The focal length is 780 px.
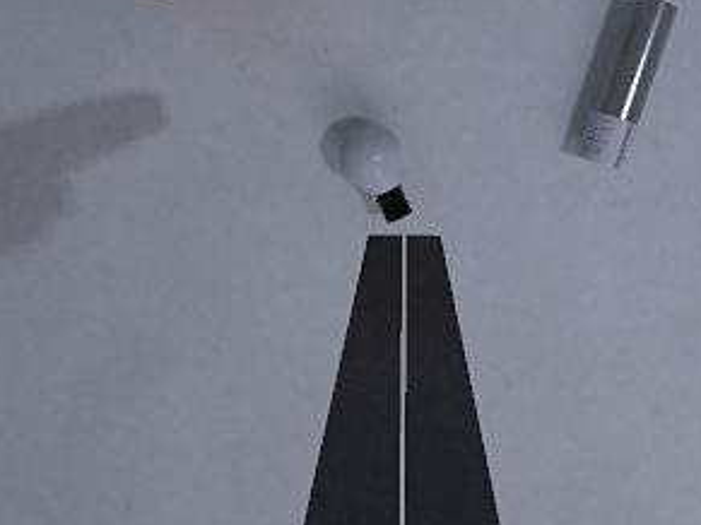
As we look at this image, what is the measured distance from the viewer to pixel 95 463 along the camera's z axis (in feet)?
1.16

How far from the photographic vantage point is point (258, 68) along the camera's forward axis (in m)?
0.31

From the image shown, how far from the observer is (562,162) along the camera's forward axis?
0.30 metres

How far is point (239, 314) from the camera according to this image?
0.33m

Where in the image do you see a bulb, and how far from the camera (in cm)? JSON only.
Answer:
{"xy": [376, 167], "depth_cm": 28.8}

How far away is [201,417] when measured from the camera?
343mm

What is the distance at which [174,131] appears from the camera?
0.32 meters

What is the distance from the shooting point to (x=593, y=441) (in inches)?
13.07

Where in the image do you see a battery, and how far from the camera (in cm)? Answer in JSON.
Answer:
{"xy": [627, 80], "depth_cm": 27.8}
